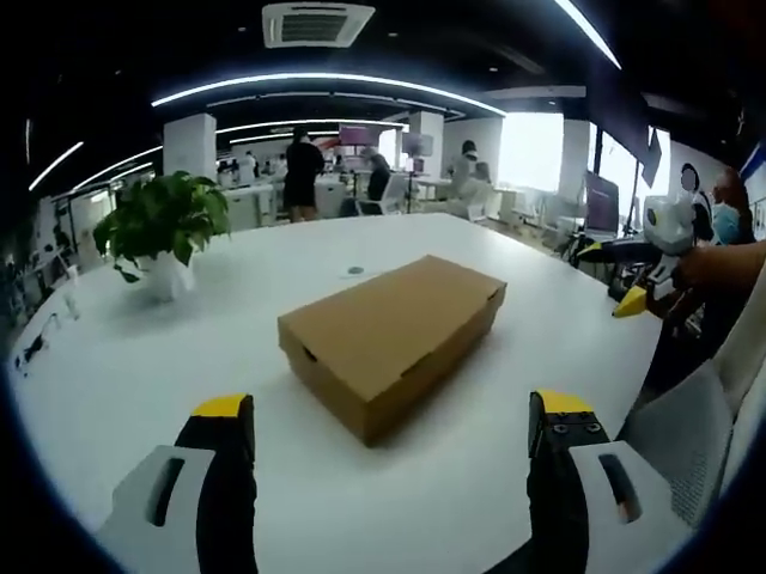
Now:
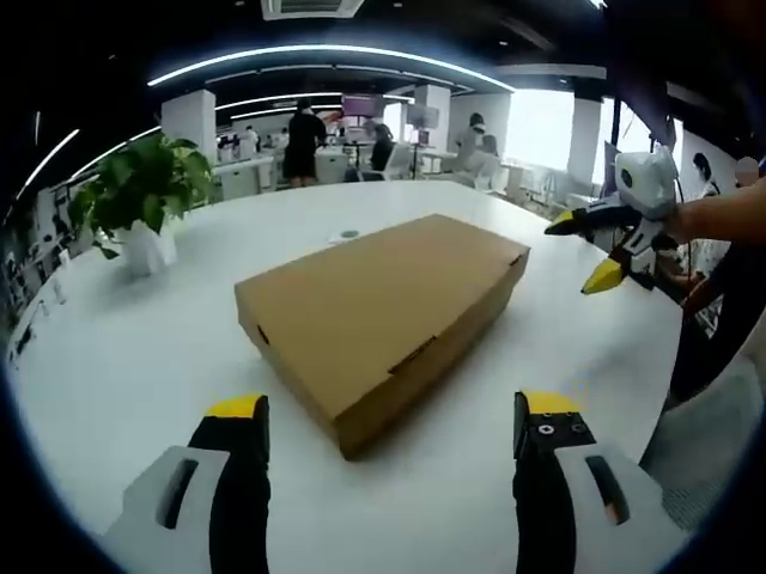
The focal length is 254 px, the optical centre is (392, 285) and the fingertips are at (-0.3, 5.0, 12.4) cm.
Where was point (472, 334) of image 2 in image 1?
[460, 351]
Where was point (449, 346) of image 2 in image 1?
[442, 359]
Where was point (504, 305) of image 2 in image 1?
[488, 328]
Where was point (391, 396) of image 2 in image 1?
[401, 395]
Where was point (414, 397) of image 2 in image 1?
[416, 399]
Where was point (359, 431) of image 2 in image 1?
[377, 421]
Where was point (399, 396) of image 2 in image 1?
[407, 395]
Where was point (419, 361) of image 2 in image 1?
[420, 370]
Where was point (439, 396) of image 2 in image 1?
[436, 398]
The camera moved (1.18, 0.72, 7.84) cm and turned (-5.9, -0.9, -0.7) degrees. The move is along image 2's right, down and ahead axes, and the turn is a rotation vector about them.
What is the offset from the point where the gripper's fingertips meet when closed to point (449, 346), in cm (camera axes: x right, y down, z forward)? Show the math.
Match in image 1: (442, 359)
Lens distortion: too large to triangulate
Estimated depth ≈ 18.9 cm
Right of the camera ≈ 4.4 cm
Down from the camera ≈ 4.7 cm
From the fingertips = (right, down, depth) − fingertips = (4.4, 4.7, 18.9) − (-0.3, 5.0, 12.4) = (4.7, -0.3, 6.5) cm
If I closed now, would that point be between the fingertips? no
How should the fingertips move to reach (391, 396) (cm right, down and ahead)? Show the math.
Match in image 1: (401, 395)
Lens distortion: too large to triangulate
Estimated depth ≈ 14.8 cm
Right of the camera ≈ 0.0 cm
Down from the camera ≈ 7.0 cm
From the fingertips = (right, down, depth) − fingertips = (0.0, 7.0, 14.8) − (-0.3, 5.0, 12.4) = (0.3, 2.0, 2.4) cm
If I closed now, would that point be between the fingertips? no
